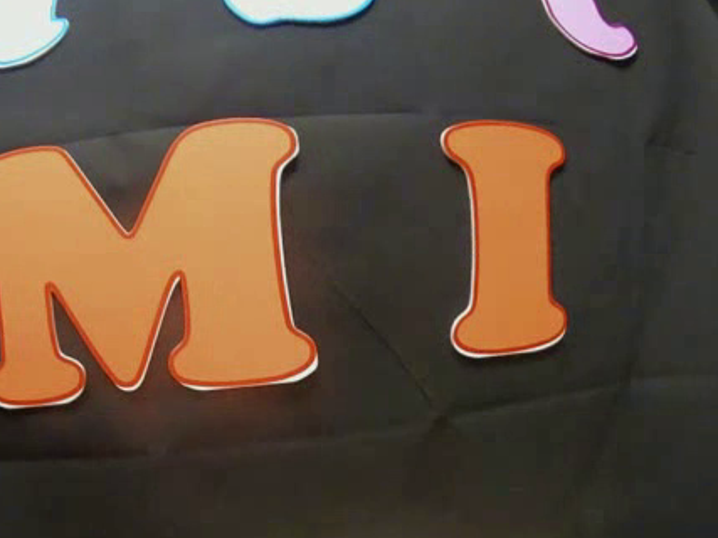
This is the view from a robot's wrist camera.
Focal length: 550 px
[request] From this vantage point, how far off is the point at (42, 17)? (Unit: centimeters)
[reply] 48.5
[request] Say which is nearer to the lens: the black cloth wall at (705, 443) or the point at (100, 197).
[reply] point at (100, 197)
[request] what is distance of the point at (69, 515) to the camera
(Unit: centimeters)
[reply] 48.4
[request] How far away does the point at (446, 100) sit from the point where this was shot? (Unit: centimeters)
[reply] 58.4
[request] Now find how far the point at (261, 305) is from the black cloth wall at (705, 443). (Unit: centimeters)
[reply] 68.3
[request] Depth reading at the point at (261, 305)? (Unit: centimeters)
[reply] 52.1
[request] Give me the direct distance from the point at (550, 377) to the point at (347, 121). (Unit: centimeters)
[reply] 40.6
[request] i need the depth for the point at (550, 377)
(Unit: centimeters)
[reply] 62.2
